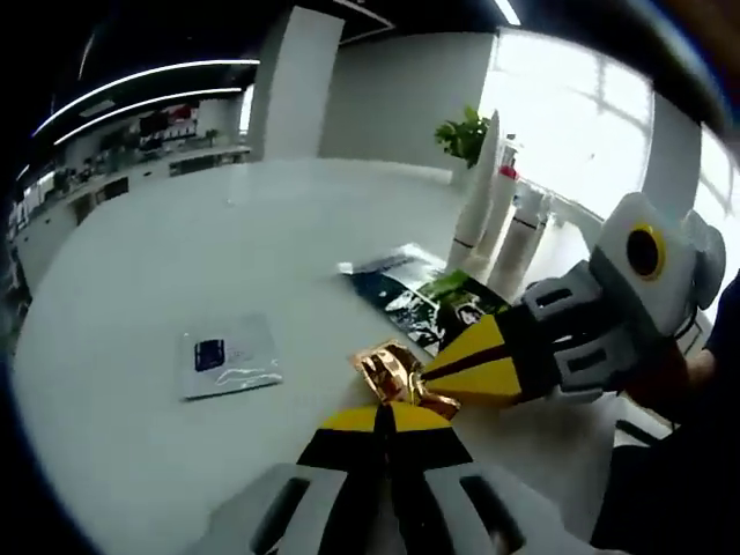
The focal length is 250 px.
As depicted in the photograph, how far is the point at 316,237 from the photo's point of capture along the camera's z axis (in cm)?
28.3

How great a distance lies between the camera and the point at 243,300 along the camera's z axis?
0.568 ft

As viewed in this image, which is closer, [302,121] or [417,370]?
[417,370]

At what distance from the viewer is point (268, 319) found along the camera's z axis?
0.163m

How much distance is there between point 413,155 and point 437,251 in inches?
96.96

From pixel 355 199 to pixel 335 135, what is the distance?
3094 mm

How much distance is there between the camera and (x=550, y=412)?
13.0 cm

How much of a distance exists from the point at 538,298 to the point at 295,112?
9.357ft

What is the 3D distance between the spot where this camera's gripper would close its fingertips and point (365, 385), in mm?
14

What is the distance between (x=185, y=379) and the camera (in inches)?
4.15

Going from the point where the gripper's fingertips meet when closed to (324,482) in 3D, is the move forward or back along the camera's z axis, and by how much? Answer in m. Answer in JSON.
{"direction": "back", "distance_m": 0.072}

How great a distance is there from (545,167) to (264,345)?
94.58 inches

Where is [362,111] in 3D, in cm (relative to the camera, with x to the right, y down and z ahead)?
(-23.5, -222.6, 243.2)

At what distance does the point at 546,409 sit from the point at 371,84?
334.0 centimetres

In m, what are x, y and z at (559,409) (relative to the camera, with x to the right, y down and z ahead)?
(0.132, 0.088, 0.131)

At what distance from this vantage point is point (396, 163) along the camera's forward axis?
1.290m

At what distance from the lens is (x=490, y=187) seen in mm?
215

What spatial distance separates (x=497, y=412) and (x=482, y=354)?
0.163 ft

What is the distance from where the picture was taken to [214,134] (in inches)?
112.92

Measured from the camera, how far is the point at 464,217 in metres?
0.246

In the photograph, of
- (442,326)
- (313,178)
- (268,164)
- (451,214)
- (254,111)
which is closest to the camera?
(442,326)

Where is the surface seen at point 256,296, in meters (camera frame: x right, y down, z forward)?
(-0.101, 0.004, 0.180)

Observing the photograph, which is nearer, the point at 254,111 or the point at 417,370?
the point at 417,370

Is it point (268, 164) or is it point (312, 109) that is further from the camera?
point (312, 109)

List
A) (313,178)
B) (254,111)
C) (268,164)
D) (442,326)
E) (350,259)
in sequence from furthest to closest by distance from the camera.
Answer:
(254,111), (268,164), (313,178), (350,259), (442,326)

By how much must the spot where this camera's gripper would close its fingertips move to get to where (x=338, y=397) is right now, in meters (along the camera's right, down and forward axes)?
(-0.022, 0.008, 0.002)

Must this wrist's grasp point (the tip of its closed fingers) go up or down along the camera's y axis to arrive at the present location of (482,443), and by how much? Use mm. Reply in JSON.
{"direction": "down", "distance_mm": 36}
